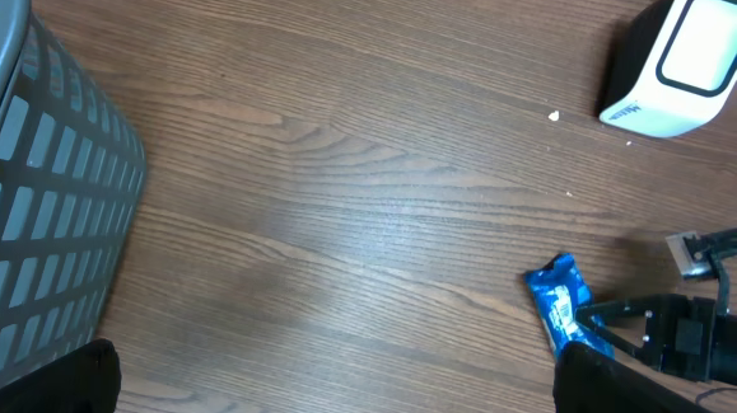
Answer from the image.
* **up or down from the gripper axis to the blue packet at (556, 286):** Down.
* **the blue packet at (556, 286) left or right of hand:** Right.
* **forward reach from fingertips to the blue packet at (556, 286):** 10.7 in.
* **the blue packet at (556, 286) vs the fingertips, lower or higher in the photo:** Higher.
